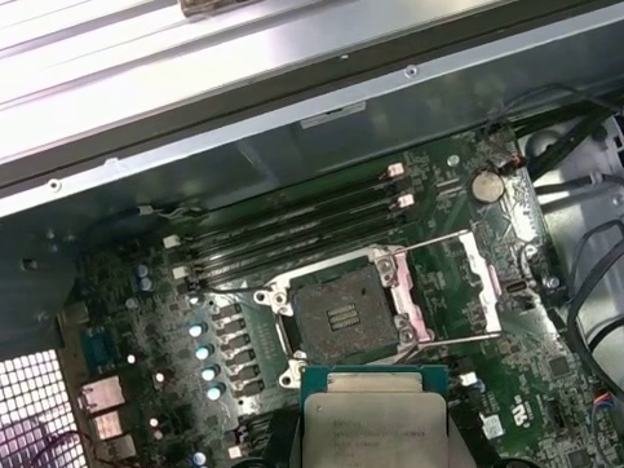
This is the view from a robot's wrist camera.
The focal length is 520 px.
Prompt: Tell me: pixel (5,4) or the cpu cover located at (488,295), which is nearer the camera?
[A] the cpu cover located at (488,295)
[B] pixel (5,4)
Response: A

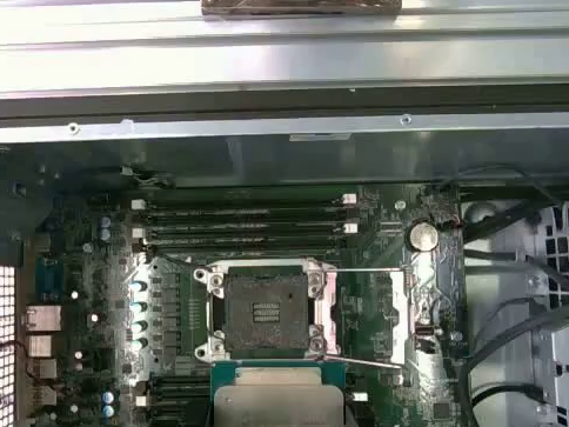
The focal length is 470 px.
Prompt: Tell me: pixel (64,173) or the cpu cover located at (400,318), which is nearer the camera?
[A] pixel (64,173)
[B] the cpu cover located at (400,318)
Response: A

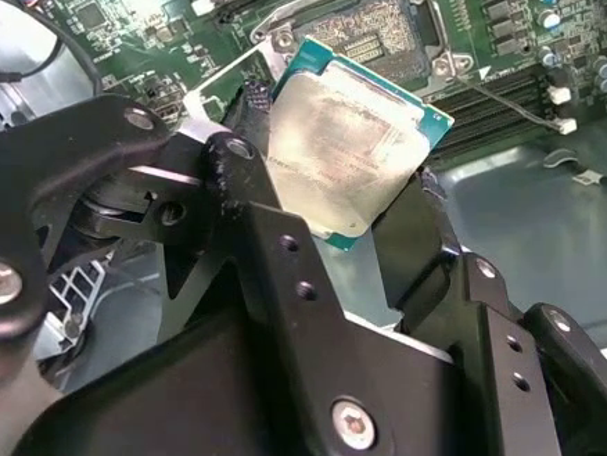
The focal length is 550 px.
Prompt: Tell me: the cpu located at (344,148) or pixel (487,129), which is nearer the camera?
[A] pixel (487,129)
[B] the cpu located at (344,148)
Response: B

